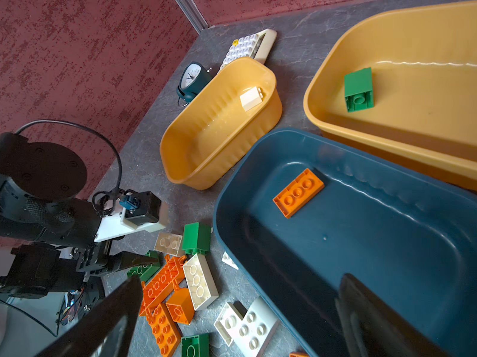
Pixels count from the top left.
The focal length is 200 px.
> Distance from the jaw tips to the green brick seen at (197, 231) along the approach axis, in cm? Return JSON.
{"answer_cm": 18.4}
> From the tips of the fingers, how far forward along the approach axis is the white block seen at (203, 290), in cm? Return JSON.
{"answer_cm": 12.0}
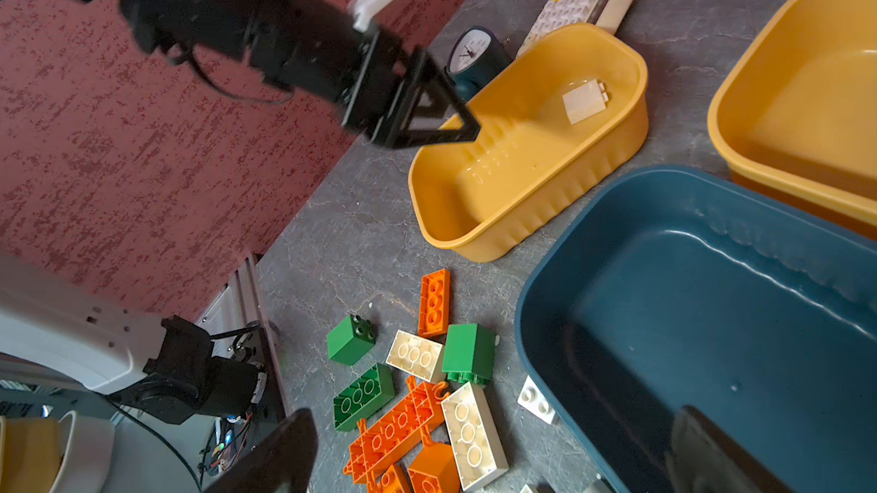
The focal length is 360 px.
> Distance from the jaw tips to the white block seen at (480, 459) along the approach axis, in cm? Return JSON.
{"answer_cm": 10.6}
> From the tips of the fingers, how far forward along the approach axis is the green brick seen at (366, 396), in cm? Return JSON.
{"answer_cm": 19.2}
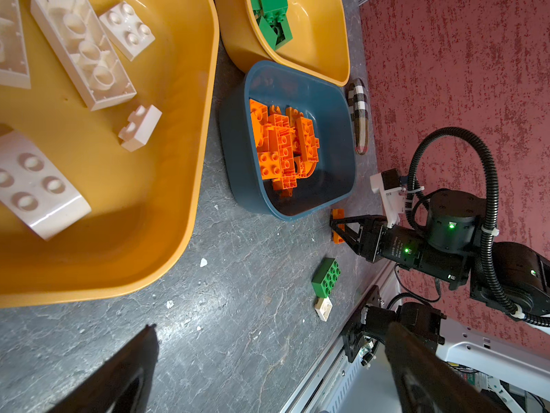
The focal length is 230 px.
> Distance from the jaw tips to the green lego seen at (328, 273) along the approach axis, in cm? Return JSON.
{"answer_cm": 25.1}
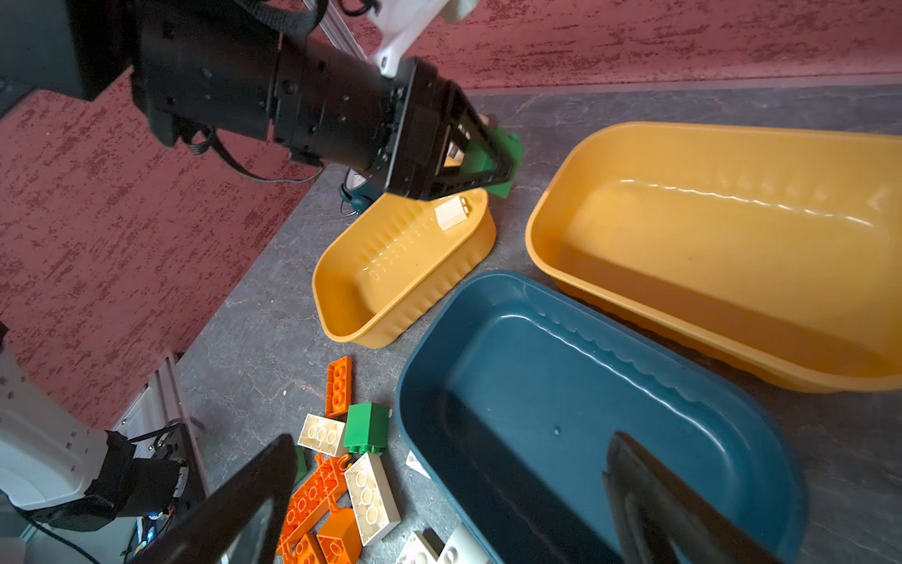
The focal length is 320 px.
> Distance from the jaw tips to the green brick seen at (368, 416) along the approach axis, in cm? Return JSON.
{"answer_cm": 17.2}
